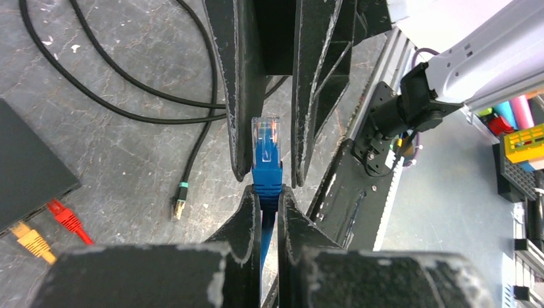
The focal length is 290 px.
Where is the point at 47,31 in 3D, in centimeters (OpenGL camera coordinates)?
(-24.7, 13.4, -31.4)

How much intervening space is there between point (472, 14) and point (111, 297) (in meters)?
0.79

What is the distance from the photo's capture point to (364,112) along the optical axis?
0.53 metres

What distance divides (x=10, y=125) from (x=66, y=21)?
14.5 cm

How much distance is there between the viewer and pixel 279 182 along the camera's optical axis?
0.12m

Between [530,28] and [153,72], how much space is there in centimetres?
42.0

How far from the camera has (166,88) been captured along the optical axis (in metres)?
0.36

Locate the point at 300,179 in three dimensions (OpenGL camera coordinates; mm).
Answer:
(12, -11, -122)

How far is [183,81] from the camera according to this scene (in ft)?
1.23

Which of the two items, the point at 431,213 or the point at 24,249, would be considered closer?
the point at 24,249

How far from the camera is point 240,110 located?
0.407 ft

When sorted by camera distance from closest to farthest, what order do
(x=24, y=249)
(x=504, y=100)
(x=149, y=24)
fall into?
(x=24, y=249)
(x=149, y=24)
(x=504, y=100)

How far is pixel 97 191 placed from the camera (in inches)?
11.52

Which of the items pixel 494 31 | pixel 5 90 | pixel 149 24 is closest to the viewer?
pixel 5 90

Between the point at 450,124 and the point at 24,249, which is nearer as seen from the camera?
the point at 24,249

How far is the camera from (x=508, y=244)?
640 millimetres

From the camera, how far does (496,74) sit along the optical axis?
0.34 m

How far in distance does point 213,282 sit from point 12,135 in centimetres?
31.6

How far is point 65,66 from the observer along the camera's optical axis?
1.027 ft

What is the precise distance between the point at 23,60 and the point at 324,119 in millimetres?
329

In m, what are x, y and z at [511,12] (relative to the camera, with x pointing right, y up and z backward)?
(0.256, 0.152, -0.301)

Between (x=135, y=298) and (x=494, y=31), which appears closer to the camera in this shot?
(x=135, y=298)

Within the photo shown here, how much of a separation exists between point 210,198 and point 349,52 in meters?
0.25
